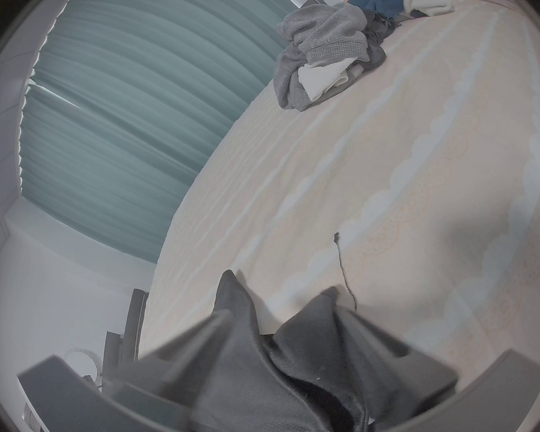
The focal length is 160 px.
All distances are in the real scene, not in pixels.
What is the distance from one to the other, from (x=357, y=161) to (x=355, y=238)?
0.070m

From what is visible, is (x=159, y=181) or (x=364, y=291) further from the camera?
(x=159, y=181)

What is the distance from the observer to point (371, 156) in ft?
0.392

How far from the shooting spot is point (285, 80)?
0.270 meters

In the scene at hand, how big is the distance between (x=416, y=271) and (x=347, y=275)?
0.139ft

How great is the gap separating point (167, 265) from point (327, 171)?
2.523 ft

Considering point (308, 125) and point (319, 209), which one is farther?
point (308, 125)

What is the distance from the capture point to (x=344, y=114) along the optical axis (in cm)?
17.0

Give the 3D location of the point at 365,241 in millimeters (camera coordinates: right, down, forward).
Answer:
(62, 16, 97)

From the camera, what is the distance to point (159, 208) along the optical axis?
1639mm

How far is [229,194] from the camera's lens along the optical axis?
0.354m

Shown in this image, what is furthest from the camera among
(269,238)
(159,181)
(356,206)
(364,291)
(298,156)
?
(159,181)

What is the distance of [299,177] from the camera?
18.2 centimetres

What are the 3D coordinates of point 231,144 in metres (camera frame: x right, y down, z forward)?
(-0.154, -0.287, 0.631)

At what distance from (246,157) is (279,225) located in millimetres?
258

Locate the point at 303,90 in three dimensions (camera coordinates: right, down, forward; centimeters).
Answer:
(5.5, -21.5, 23.9)

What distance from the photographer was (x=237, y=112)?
1251 mm

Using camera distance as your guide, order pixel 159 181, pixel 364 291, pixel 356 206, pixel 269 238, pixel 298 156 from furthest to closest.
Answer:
pixel 159 181 > pixel 298 156 > pixel 269 238 > pixel 356 206 > pixel 364 291

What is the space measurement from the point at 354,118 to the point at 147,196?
1.954 meters

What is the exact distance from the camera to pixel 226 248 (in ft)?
0.805

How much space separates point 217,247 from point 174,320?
0.234 m

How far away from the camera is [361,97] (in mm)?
160

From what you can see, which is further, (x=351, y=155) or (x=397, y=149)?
(x=351, y=155)
